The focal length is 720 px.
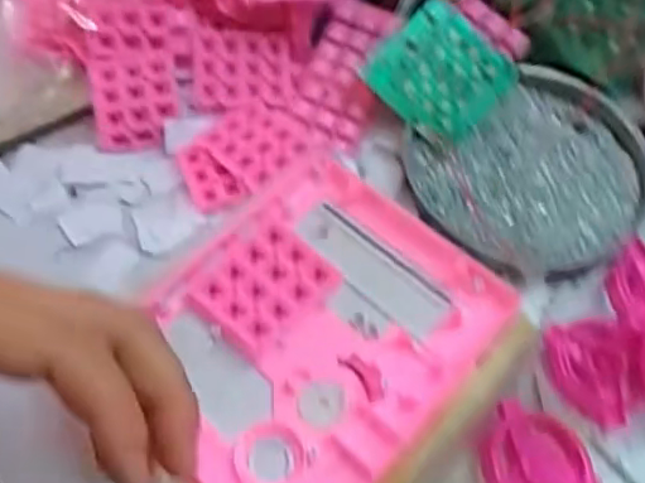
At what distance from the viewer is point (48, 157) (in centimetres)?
42.7

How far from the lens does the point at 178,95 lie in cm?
44.4

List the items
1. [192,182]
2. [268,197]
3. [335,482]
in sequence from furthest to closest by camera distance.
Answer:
[192,182] > [268,197] > [335,482]

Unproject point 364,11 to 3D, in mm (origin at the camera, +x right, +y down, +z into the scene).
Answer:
(25, -136, 424)

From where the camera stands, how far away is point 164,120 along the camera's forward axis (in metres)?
0.424

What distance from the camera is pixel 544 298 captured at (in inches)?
15.28

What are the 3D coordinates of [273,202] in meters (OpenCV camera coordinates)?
(-0.026, -0.021, 0.374)

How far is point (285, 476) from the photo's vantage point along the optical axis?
31.0cm

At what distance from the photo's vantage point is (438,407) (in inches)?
12.75

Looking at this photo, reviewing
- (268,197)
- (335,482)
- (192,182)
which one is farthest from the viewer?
(192,182)

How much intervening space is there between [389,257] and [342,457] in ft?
0.336

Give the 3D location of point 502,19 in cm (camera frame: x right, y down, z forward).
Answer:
(10.8, -13.4, 43.4)

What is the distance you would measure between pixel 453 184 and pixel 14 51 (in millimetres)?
279

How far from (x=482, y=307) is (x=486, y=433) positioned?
0.058 m

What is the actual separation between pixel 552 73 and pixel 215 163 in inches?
8.27

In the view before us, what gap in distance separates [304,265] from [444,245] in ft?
0.229

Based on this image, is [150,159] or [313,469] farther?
[150,159]

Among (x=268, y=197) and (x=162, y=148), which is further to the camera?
(x=162, y=148)

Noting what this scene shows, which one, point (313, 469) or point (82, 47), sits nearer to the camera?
point (313, 469)

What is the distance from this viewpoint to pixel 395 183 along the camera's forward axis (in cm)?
41.9

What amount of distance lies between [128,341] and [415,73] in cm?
26.9

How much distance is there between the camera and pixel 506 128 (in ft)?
1.402

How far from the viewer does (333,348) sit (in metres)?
0.341
